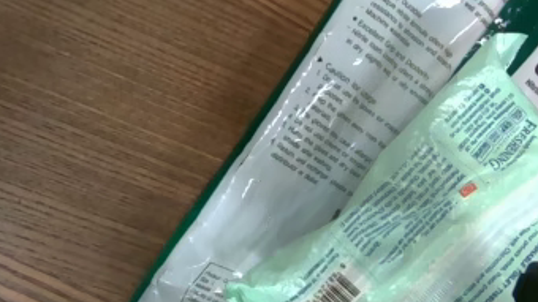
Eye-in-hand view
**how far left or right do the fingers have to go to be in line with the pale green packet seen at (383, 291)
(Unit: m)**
right by 0.042 metres

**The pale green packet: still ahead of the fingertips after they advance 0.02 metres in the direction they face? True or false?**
true

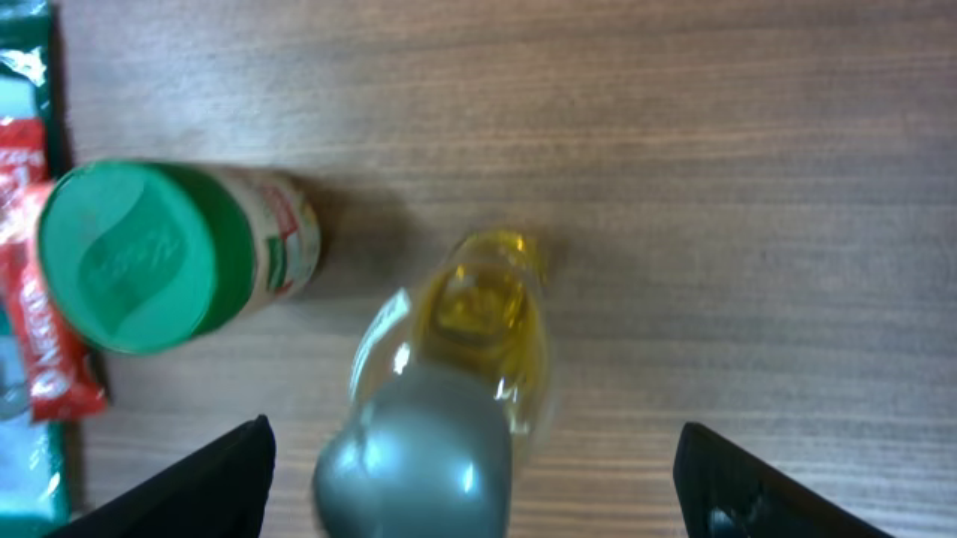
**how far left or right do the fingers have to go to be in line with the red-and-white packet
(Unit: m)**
left by 0.214 metres

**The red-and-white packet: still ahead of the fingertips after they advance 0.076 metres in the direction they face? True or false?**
true

